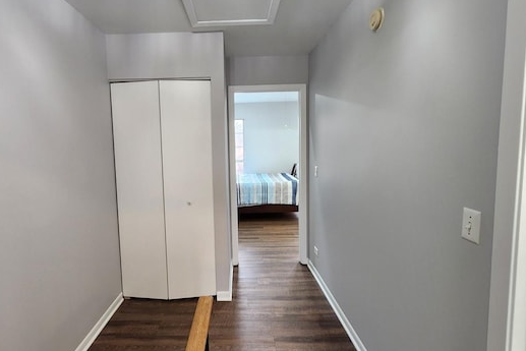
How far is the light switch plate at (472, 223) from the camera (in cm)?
101.0
